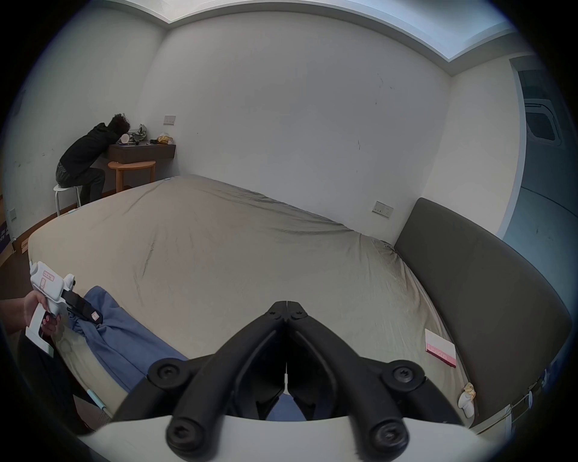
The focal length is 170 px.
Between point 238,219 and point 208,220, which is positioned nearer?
point 208,220

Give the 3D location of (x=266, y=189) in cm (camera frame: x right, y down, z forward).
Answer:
(-18.3, -34.3, 136.9)

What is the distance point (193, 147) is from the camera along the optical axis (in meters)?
1.30

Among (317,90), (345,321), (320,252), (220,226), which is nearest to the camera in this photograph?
(345,321)

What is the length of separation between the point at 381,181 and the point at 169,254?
1428 millimetres

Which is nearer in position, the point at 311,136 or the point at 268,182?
the point at 311,136

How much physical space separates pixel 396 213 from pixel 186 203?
155.5 cm

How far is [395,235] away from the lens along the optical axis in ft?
4.39

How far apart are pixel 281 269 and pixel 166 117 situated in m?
1.89

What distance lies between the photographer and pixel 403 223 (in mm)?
1284

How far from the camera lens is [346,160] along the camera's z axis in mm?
1183

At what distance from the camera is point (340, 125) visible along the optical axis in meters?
1.09

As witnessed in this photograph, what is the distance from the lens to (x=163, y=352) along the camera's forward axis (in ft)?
0.77

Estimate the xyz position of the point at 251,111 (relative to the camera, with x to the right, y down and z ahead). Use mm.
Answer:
(-303, -954, 1126)

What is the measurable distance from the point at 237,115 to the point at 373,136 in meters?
1.09

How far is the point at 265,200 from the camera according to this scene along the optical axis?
4.209 ft

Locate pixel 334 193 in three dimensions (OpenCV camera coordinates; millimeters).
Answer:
(359, -301, 1297)

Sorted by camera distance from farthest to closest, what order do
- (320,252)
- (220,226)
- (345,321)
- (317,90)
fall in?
1. (317,90)
2. (320,252)
3. (220,226)
4. (345,321)

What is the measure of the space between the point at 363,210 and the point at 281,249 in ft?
2.90

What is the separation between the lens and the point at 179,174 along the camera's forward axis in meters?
1.43

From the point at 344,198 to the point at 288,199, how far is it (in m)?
0.46

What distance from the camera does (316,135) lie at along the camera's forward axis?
1144mm
